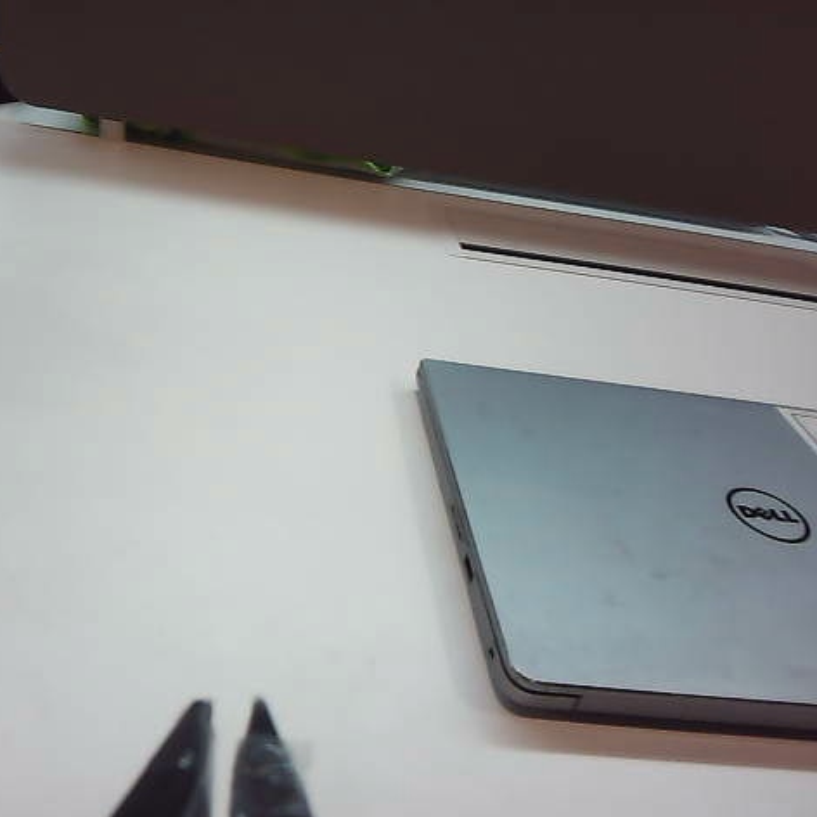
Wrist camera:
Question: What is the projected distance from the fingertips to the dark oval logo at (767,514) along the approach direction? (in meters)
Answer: 0.258

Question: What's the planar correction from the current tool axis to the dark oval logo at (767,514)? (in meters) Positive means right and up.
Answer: (0.235, -0.153)

